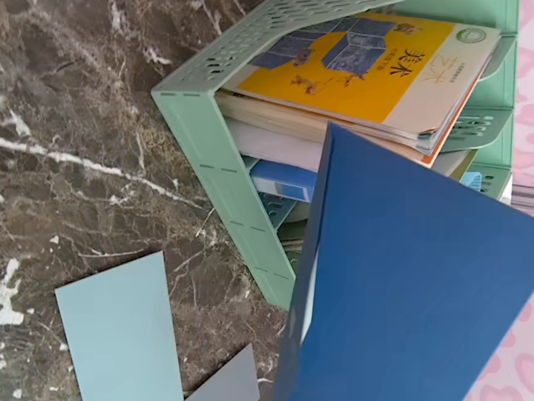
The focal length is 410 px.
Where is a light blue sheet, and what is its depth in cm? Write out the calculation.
Location: (114, 307)
Edge pixels: (75, 369), (175, 344)
Span in the image = √((175 − 75)² + (369 − 344)²) = 103 px
True span ≈ 10.7 cm
Distance from the camera = focal length × true span / span in the image = 410 × 10.7 / 103 = 42.6 cm
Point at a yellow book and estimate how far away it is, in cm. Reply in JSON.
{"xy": [386, 74], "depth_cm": 39.8}
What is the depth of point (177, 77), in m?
0.402
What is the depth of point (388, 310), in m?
0.235
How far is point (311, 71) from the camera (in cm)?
42.5
